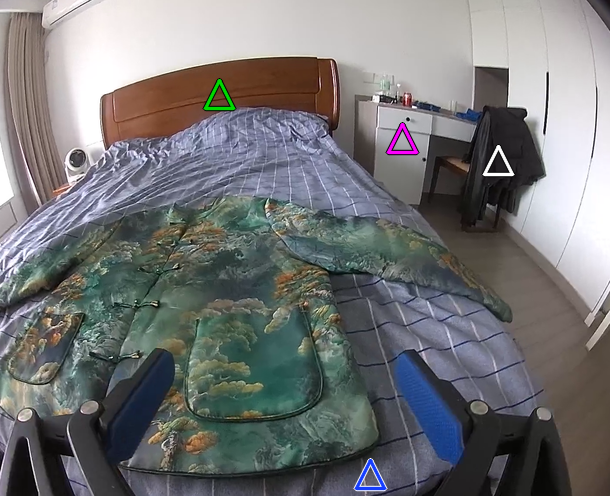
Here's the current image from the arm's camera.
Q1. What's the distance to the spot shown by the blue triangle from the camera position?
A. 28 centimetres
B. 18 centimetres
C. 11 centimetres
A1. B

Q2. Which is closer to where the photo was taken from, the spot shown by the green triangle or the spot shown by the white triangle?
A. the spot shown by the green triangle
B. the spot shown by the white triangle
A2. B

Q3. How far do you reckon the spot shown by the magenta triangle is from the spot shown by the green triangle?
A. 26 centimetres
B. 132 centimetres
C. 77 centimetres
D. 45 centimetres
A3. B

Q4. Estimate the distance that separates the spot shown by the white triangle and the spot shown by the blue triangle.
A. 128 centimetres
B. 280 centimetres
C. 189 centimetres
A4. C

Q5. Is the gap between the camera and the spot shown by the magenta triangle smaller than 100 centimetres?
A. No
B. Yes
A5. A

